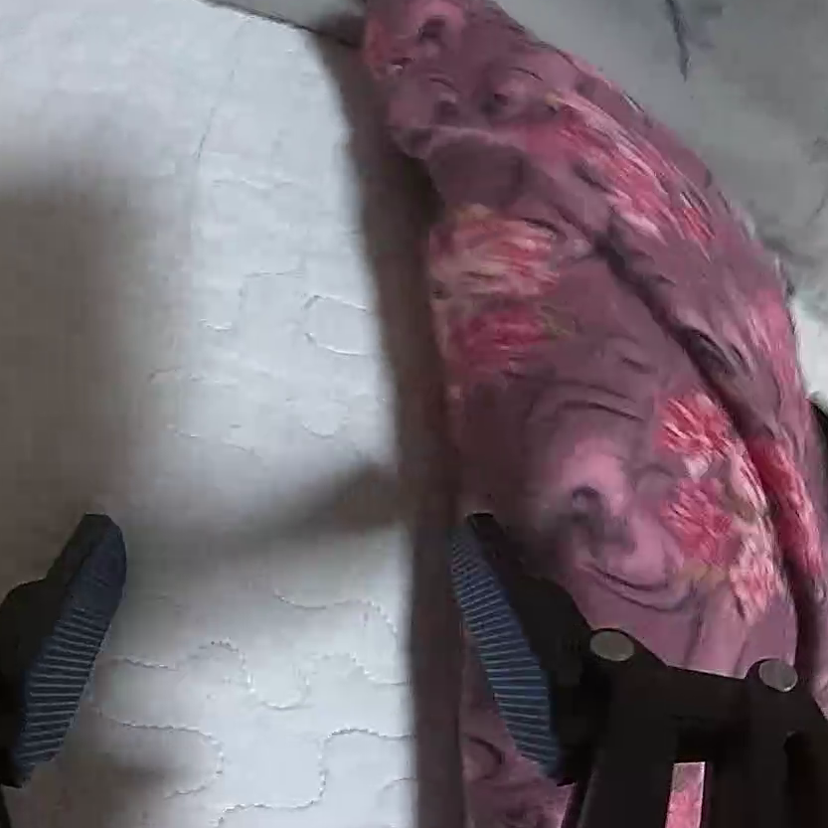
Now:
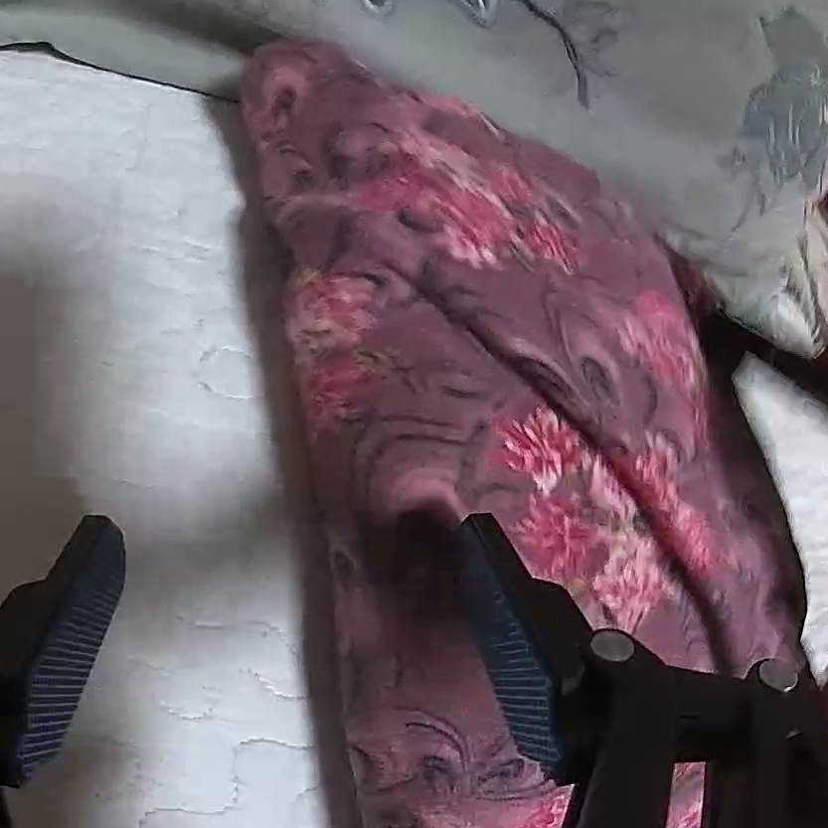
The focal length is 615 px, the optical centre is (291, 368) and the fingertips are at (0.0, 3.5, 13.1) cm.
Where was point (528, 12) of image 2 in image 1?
out of view
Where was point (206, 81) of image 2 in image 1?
[300, 11]
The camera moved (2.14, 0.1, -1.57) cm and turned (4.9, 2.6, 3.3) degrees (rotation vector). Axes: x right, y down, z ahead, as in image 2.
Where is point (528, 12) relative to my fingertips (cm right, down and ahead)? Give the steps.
Same point in image 1: out of view, so can't triangulate
Depth by eye ≈ 21.3 cm
Right of the camera ≈ 10.0 cm
Down from the camera ≈ -15.0 cm
From the fingertips = (right, down, depth) - fingertips = (10.0, -15.0, 21.3) - (0.0, 3.5, 13.1) = (10.0, -18.5, 8.2) cm
Would closing now pinch that exact spot? no
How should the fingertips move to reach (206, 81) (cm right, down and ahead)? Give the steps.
Same point in image 1: (300, 11)
Lens distortion: too large to triangulate
Depth by eye ≈ 24.1 cm
Right of the camera ≈ -3.7 cm
Down from the camera ≈ -12.3 cm
From the fingertips = (right, down, depth) - fingertips = (-3.7, -12.3, 24.1) - (0.0, 3.5, 13.1) = (-3.7, -15.8, 11.0) cm
Would closing now pinch that exact spot? no
